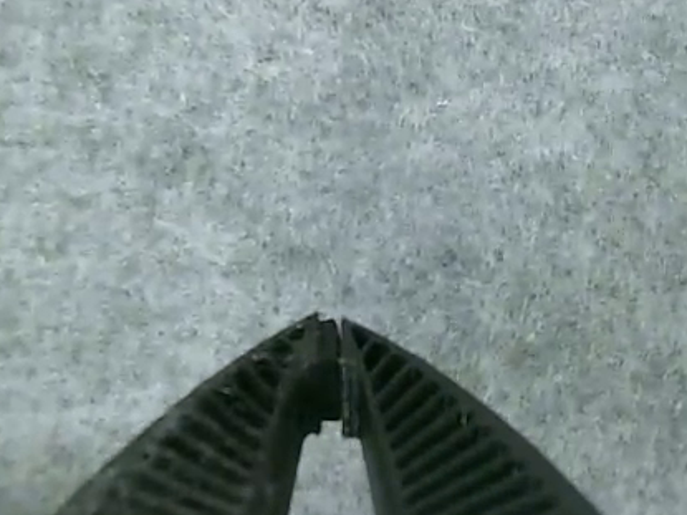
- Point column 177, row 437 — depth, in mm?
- 101 mm.
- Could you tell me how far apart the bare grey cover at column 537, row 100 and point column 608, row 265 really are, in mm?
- 42 mm.
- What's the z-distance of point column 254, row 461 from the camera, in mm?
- 98 mm.
